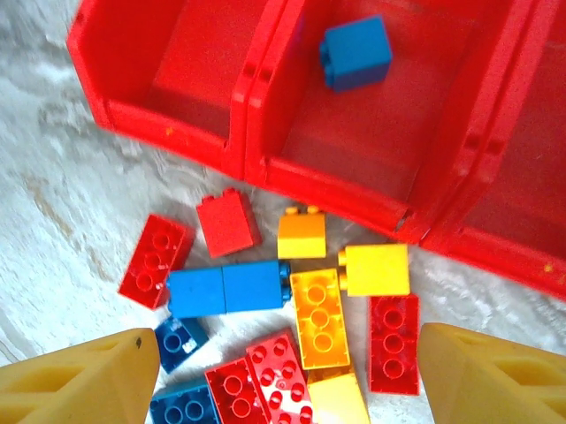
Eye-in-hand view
Need the farther of the red tray at 215,81 and the blue brick at 356,55 from the camera. Reply in plain English.
Answer:
The red tray is deeper.
Edge to edge, how wide is the blue brick at 356,55? Reply in plain English.
Answer:
I'd estimate 4.7 cm.
Measure the width of the yellow brick at 376,267 from the image. Reply in plain English.
Answer:
Around 3.9 cm, I'd say.
What's the z-distance of the yellow brick at 376,267 from the camera? Reply in plain English.
Answer:
The camera is 21.9 cm from the yellow brick at 376,267.
